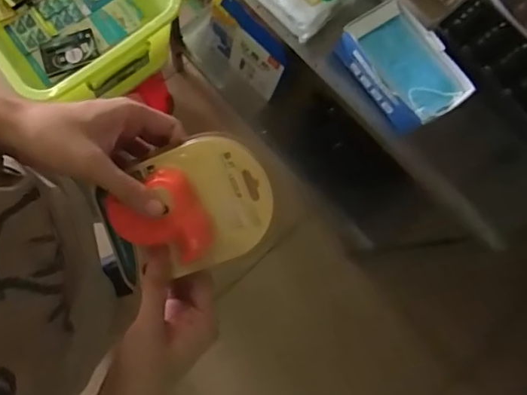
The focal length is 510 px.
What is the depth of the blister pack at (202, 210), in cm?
42.4
